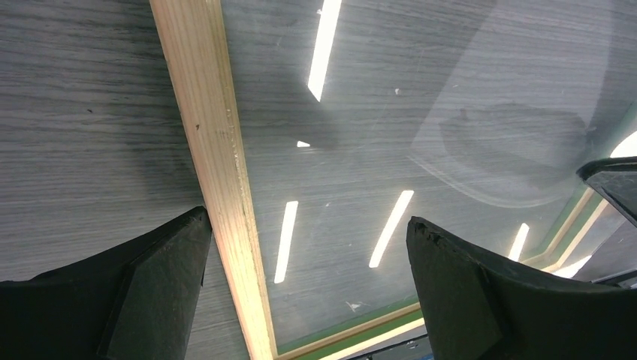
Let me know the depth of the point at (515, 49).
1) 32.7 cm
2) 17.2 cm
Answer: 2
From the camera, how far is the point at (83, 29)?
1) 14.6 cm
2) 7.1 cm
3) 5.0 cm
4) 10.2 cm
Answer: 4
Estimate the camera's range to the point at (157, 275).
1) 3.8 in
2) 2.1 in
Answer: 1
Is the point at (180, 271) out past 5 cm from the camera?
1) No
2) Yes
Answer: 2
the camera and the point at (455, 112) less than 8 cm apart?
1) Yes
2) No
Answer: 2
